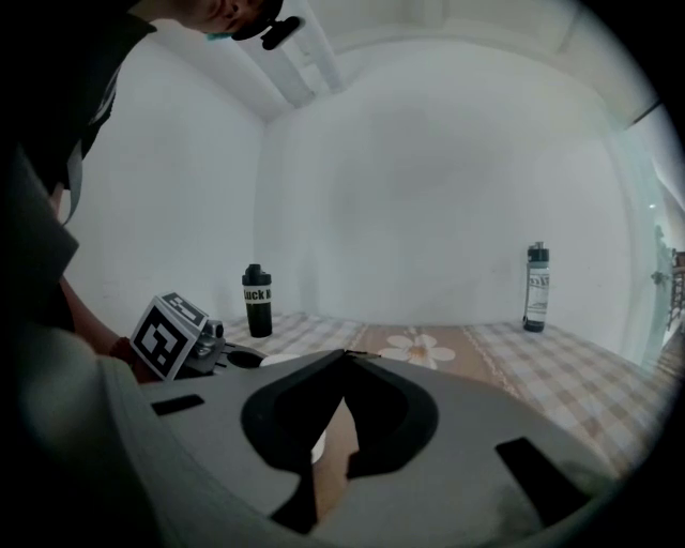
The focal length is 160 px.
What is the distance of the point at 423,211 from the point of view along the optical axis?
0.490 metres

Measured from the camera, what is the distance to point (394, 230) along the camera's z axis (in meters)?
0.524

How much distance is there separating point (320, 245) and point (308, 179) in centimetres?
30.3

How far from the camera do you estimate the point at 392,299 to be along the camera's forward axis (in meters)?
0.532

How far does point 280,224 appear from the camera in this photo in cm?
68.1

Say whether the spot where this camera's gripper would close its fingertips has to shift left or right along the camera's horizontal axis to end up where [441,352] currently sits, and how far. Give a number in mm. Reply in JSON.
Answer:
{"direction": "right", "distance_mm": 233}

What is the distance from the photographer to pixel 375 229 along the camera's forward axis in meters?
0.546

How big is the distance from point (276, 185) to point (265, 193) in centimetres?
7.3

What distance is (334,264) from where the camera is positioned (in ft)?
1.965

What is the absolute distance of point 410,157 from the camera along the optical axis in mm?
493

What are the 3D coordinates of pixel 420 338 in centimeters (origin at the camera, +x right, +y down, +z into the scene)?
(21.0, 18.6, 40.1)

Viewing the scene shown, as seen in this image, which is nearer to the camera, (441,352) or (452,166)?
(441,352)

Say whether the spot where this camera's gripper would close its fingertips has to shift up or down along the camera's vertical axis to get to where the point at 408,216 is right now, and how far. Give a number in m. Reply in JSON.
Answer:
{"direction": "up", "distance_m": 0.237}

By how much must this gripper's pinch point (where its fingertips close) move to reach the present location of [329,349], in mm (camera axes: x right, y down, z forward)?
(-29, 140, 268)

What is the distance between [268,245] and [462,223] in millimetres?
791

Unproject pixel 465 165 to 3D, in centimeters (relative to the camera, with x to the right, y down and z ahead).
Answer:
(42.9, -37.6, 42.9)

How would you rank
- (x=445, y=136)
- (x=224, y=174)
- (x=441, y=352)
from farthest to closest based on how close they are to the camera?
(x=224, y=174) → (x=445, y=136) → (x=441, y=352)

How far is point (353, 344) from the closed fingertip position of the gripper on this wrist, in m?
0.326

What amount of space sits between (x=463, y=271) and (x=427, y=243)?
0.495 ft

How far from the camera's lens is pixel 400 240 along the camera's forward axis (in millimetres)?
518

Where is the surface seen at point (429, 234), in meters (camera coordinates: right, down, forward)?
(0.282, -0.120, 0.486)

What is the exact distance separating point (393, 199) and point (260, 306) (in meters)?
0.548

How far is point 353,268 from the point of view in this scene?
0.575 meters

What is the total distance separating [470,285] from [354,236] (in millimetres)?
428

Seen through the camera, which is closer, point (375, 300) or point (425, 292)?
point (425, 292)

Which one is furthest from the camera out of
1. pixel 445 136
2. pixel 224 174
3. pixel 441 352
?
pixel 224 174

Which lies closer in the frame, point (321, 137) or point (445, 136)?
point (445, 136)
